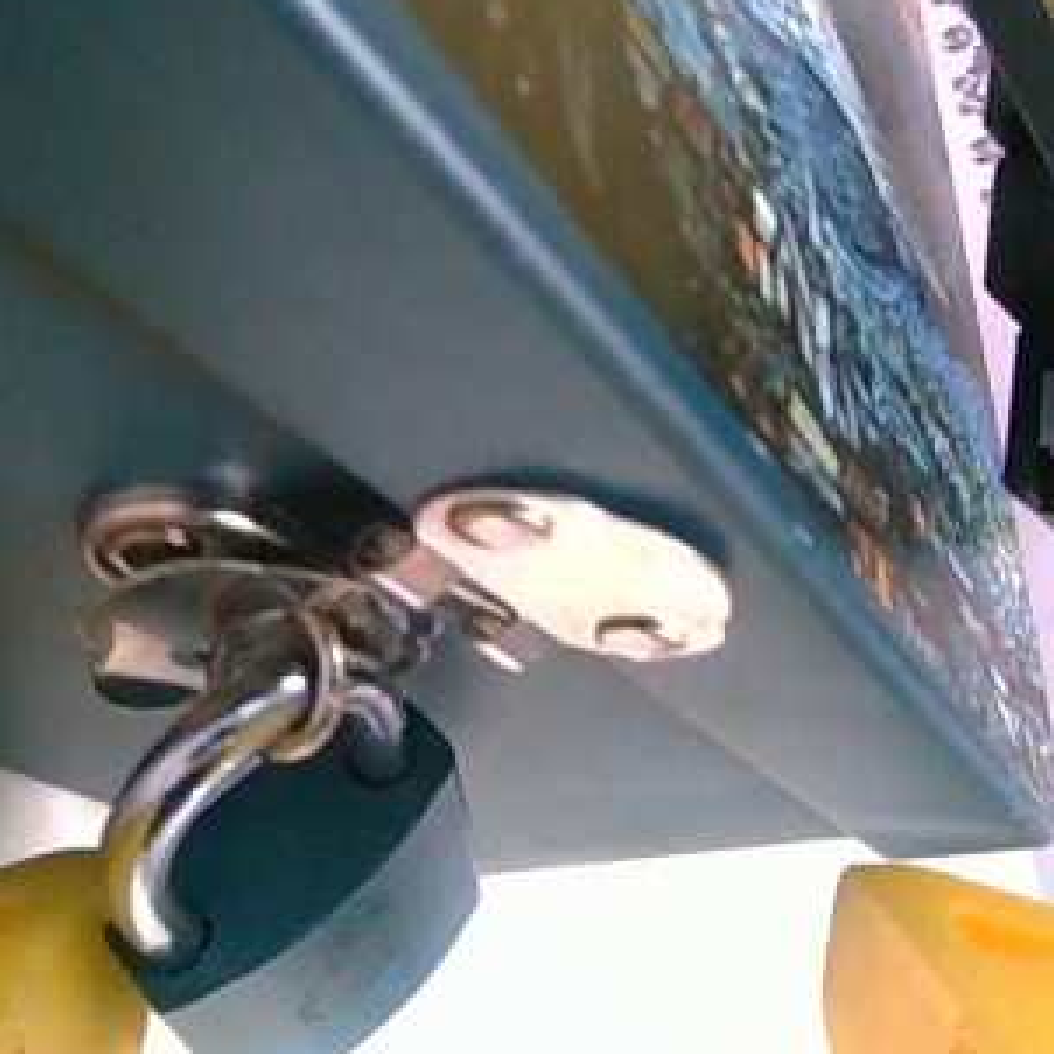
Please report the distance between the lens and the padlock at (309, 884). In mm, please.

83

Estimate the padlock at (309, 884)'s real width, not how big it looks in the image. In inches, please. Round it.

1

